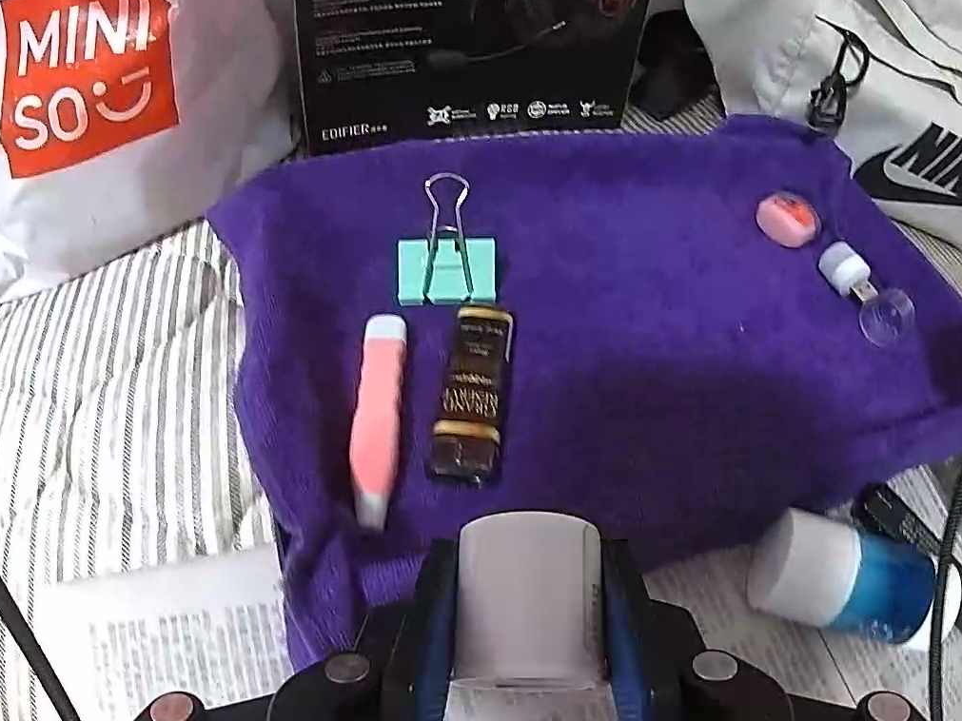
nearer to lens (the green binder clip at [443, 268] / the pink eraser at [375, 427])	the pink eraser
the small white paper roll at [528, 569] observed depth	102 millimetres
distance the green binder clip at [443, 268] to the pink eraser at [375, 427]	82 millimetres
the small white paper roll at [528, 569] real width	26 millimetres
